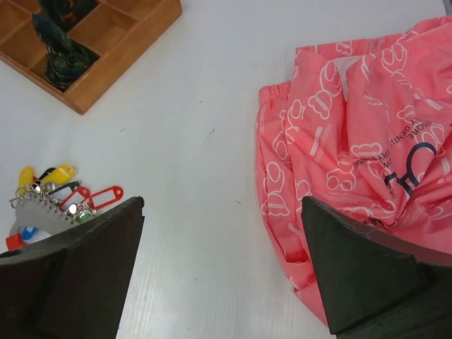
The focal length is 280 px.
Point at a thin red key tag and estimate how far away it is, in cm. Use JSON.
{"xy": [107, 197], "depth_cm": 37.9}
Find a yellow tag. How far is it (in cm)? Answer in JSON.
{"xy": [65, 172], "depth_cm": 38.7}
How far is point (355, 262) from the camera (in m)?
0.089
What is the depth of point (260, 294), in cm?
32.1
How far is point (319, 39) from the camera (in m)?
0.448
